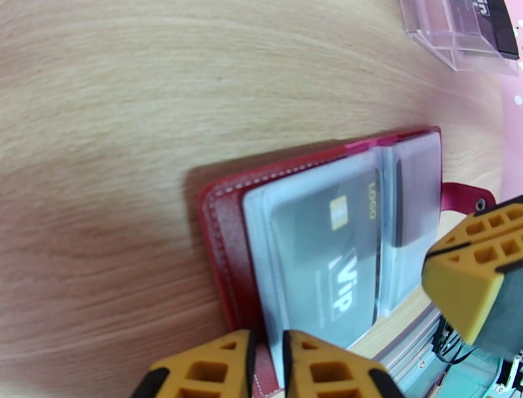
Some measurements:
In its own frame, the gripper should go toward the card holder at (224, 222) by 0.013 metres to the left and 0.044 metres up.
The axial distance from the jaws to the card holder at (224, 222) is 0.008 metres.
